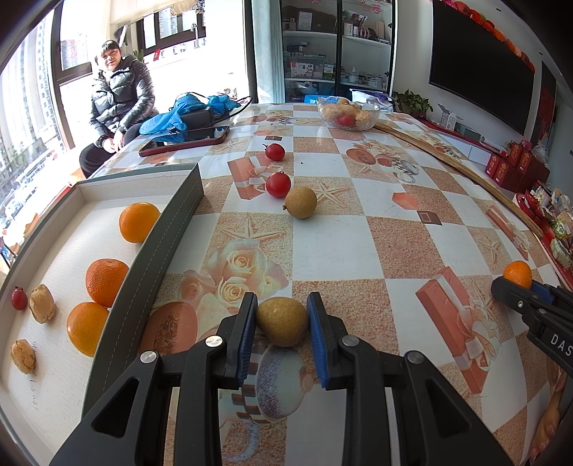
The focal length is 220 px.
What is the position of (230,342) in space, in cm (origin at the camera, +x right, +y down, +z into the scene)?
(-1.9, 3.7, 7.7)

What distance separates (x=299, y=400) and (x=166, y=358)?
66 mm

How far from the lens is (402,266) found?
143 mm

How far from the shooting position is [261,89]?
1209 mm

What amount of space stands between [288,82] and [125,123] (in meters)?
1.259

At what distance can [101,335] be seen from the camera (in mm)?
72

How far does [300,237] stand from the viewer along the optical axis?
0.165 metres

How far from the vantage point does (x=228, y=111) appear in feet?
1.369

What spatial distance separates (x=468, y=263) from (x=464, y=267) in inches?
0.41

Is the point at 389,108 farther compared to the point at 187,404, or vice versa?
the point at 389,108

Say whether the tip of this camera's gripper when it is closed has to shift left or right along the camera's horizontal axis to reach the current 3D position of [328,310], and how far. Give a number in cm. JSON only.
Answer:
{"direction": "right", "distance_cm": 2.8}

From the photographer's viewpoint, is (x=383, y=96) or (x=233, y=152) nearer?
(x=233, y=152)

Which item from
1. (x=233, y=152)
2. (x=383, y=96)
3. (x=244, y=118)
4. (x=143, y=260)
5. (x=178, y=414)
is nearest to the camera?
(x=178, y=414)

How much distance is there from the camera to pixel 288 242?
6.38 inches

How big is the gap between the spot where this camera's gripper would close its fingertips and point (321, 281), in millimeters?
30

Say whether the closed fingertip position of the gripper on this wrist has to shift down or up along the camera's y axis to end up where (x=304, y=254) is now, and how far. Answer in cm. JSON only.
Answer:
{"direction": "up", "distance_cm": 2.8}

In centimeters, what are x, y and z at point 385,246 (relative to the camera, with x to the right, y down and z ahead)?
(8.1, 0.1, 15.7)

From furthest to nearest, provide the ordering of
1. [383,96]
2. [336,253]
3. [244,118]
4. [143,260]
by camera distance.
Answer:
[383,96]
[244,118]
[336,253]
[143,260]

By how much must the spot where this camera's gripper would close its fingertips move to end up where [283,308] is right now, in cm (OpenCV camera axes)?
(0.1, -0.4, -2.8)

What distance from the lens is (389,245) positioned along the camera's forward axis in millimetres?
158

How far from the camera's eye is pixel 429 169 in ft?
0.851

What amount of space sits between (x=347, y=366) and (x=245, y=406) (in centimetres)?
5.8

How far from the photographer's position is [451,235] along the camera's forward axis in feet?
0.541

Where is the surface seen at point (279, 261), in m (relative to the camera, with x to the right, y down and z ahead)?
(-0.001, 0.011, 0.150)

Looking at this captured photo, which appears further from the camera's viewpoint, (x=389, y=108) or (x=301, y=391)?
(x=389, y=108)

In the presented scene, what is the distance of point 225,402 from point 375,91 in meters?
1.924

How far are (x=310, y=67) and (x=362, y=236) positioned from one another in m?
1.842
